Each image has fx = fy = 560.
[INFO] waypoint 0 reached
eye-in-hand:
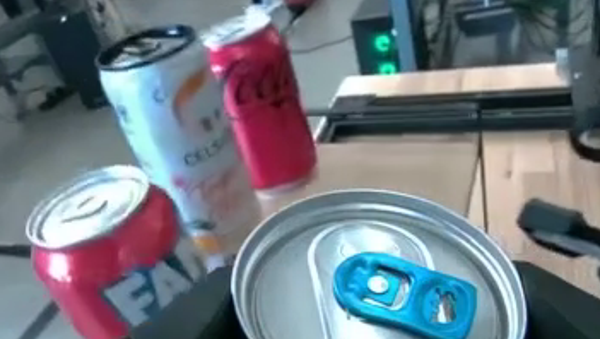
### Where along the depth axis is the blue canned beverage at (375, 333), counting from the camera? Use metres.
The blue canned beverage at (375, 333) is at a depth of 0.09 meters.

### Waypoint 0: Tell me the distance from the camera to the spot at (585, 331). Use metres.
Looking through the camera, the spot at (585, 331) is about 0.07 meters away.

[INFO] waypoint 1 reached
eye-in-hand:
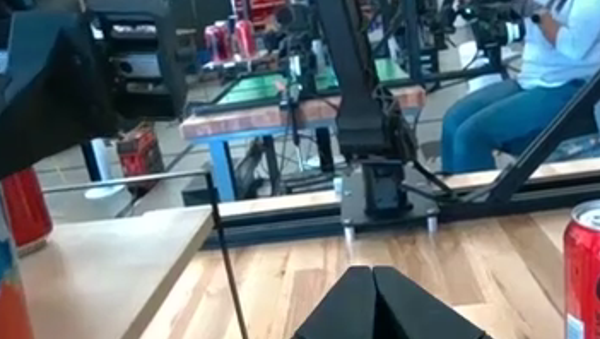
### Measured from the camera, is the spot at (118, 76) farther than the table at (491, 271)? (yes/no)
no

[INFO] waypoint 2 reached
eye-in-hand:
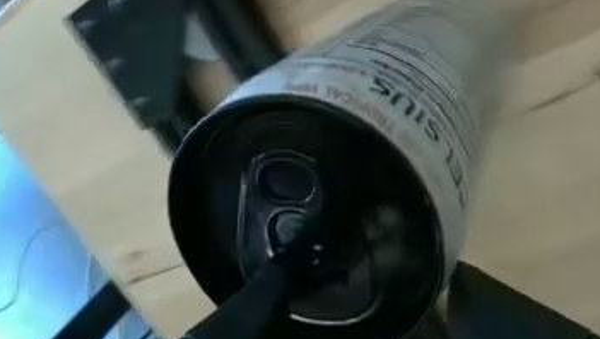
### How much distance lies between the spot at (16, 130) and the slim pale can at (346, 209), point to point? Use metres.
The distance of the spot at (16, 130) from the slim pale can at (346, 209) is about 0.28 meters.

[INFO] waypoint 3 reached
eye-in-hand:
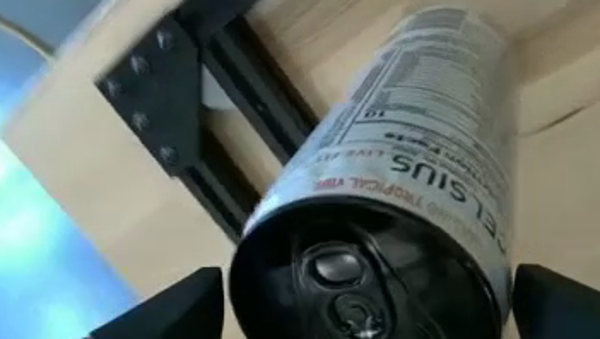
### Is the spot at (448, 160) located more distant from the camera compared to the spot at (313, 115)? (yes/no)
no

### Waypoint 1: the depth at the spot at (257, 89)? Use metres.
The distance from the camera to the spot at (257, 89) is 2.07 meters.

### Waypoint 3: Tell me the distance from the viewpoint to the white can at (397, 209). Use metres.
By my estimate, the white can at (397, 209) is 0.09 meters from the camera.

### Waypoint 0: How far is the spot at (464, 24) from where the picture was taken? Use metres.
The spot at (464, 24) lies at roughly 2.62 meters from the camera.

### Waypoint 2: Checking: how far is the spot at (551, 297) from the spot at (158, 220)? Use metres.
distance from the spot at (551, 297) to the spot at (158, 220) is roughly 0.21 meters

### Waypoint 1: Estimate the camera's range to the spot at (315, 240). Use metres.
Seen from the camera, the spot at (315, 240) lies at a depth of 0.73 meters.

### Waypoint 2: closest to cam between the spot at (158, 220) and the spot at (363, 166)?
Between the spot at (158, 220) and the spot at (363, 166), the lens is nearest to the spot at (363, 166).

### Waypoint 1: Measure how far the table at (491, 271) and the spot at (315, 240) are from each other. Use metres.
Taking depth into account, the table at (491, 271) and the spot at (315, 240) are 0.24 meters apart.

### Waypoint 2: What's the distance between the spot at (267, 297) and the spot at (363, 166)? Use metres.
The direct distance between the spot at (267, 297) and the spot at (363, 166) works out to 0.03 meters.

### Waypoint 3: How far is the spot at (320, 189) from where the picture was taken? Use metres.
From the lens, the spot at (320, 189) is about 0.10 meters away.

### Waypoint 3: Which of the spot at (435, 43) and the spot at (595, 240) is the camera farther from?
Seen from the camera, of the spot at (435, 43) and the spot at (595, 240) the further one is the spot at (595, 240).

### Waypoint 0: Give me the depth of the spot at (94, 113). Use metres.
The distance between the lens and the spot at (94, 113) is 3.51 meters.

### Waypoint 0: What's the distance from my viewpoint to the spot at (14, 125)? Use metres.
The camera sees the spot at (14, 125) at a depth of 3.65 meters.

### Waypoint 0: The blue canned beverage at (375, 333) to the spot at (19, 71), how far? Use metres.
The distance from the blue canned beverage at (375, 333) to the spot at (19, 71) is 4.16 meters.

